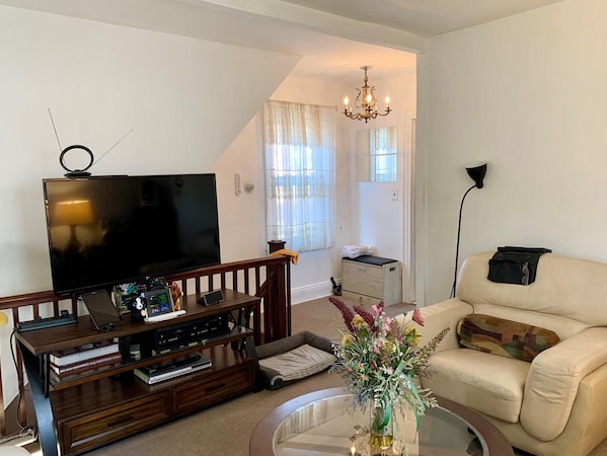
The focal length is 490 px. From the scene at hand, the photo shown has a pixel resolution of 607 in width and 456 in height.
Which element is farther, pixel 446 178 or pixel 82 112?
pixel 446 178

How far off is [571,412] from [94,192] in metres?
2.65

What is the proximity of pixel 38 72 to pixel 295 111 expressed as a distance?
2979 mm

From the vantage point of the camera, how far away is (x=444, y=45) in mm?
3769

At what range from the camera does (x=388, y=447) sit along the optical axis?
6.32ft

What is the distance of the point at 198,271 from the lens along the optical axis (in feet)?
11.3

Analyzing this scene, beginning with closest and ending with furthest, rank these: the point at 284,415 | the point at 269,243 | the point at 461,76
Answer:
the point at 284,415 → the point at 461,76 → the point at 269,243

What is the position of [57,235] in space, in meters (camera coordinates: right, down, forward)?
(-1.28, 0.04, 2.56)

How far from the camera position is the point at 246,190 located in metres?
5.14

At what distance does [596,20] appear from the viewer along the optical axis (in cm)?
295

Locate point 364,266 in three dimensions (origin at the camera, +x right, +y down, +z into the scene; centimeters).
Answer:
(70, 44, 568)

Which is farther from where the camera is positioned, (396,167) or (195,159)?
(396,167)

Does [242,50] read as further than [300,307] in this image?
No

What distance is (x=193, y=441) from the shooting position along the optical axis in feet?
9.12

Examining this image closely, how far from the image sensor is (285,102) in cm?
534

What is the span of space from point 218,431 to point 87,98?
7.18ft

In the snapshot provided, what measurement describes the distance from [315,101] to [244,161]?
1.20m

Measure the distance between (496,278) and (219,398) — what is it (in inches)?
76.4

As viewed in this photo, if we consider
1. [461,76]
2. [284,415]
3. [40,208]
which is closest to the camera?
[284,415]

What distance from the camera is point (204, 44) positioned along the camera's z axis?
11.7 feet

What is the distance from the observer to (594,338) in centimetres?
255

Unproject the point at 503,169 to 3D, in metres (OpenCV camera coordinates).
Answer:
(1.42, -0.42, 3.50)

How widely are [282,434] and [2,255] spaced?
6.63ft
